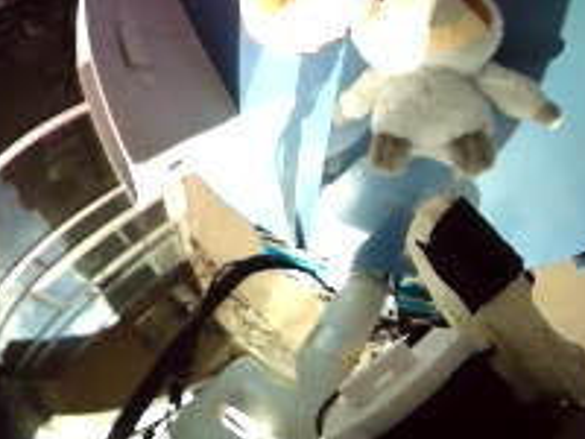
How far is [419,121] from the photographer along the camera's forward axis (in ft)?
0.35

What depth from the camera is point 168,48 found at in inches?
8.82

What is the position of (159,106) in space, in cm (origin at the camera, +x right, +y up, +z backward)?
(-16.1, 12.1, -22.2)

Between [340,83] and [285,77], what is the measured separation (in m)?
0.07

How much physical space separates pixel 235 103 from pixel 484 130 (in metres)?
0.30

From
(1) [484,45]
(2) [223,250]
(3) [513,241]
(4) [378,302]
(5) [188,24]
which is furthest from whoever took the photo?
(2) [223,250]

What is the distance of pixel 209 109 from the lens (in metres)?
0.26

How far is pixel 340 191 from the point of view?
10.56 inches

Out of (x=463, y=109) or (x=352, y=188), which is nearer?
(x=463, y=109)

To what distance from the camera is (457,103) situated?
0.289 ft

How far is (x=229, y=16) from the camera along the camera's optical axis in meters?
0.20

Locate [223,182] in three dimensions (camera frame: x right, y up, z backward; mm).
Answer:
(-141, 70, -450)

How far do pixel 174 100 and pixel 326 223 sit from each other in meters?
0.26

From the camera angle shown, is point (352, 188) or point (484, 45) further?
point (352, 188)

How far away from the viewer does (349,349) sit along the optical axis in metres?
0.35

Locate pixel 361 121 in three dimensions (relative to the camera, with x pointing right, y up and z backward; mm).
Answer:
(64, 94, -192)

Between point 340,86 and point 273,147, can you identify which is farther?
point 273,147

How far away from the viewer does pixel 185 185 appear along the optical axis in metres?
2.84

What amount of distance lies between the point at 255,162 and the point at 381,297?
31.9cm

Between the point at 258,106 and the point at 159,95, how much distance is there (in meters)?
0.12

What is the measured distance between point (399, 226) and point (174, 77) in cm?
33.4

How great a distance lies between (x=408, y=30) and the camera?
0.237ft

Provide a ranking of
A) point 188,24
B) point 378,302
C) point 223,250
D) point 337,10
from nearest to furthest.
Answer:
point 337,10, point 188,24, point 378,302, point 223,250
